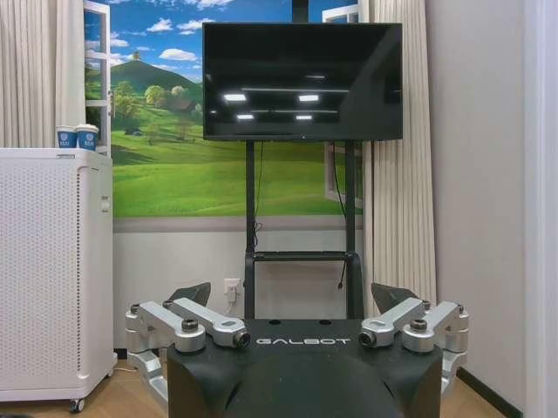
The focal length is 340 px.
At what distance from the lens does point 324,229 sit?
1.899m

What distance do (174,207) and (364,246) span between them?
40.94 inches

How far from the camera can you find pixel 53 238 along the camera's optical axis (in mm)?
1350

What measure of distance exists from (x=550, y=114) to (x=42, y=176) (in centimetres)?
187.4

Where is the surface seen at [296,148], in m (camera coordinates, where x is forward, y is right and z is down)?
(1.886, 0.121, -0.350)

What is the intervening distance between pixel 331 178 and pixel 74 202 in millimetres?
1251

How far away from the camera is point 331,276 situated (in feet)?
6.247

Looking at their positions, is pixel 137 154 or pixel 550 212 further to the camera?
pixel 137 154

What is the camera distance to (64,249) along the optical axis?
135.3 centimetres

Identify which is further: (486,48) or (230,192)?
(230,192)

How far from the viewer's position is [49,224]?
4.426ft

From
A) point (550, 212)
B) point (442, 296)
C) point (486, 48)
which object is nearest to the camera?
point (550, 212)

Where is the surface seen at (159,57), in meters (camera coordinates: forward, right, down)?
(1.848, -0.627, -0.840)

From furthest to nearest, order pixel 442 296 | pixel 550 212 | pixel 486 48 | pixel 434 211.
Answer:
pixel 434 211
pixel 442 296
pixel 486 48
pixel 550 212

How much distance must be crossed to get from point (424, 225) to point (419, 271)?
238mm

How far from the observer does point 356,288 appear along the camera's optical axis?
162.1cm

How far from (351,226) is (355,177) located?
259 mm

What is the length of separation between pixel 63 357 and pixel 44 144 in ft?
3.343

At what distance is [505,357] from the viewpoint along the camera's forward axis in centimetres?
133.7

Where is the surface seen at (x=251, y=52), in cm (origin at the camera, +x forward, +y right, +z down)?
(163.2, -10.8, -76.6)

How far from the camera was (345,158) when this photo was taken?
1.773 m

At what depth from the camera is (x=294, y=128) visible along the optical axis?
5.374ft
